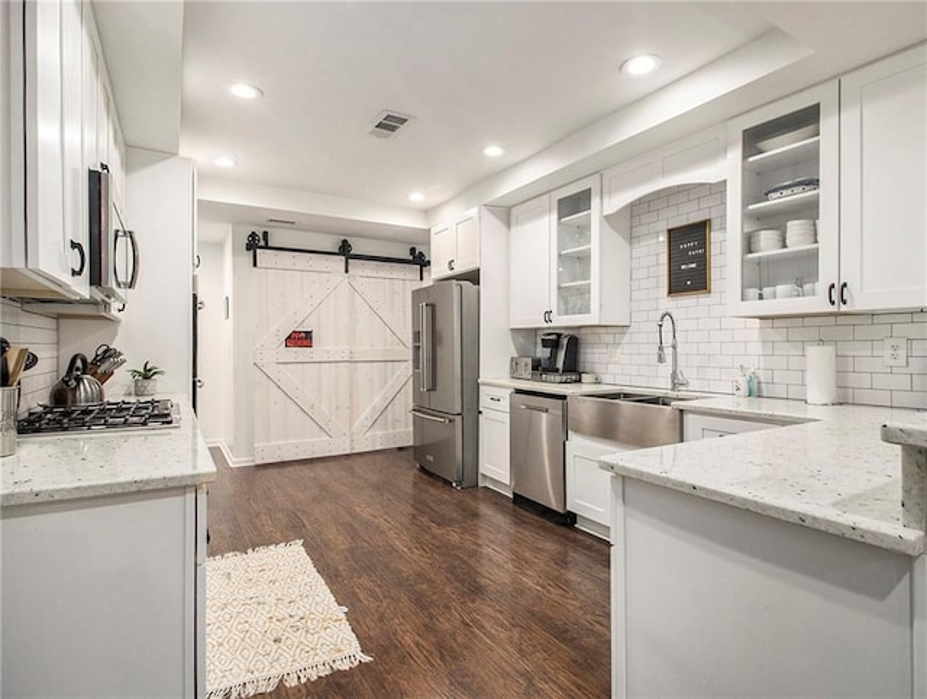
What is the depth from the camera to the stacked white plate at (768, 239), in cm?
254.9
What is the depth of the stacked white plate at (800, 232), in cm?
241.2
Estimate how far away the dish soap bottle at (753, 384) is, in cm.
284.4
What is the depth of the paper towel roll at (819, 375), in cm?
243.9
